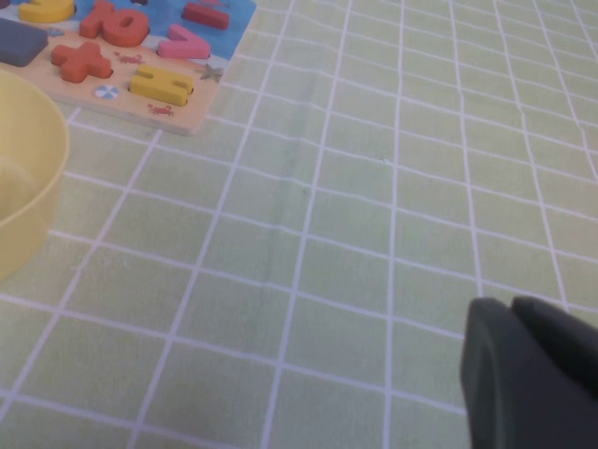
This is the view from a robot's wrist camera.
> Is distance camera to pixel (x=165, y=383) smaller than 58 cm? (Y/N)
Y
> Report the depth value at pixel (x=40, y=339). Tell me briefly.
Roughly 24.2 cm.
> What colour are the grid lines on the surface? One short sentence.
The grid lines are a pale whitish lilac.
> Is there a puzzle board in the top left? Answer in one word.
Yes
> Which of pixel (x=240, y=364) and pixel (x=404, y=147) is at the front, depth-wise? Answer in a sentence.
Pixel (x=240, y=364) is closer to the camera.
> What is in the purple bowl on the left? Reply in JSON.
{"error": "The bowl on the left is pale yellow, not purple, and its contents can't be made out."}
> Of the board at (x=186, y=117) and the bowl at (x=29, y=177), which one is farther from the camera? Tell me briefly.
The board, by depth.
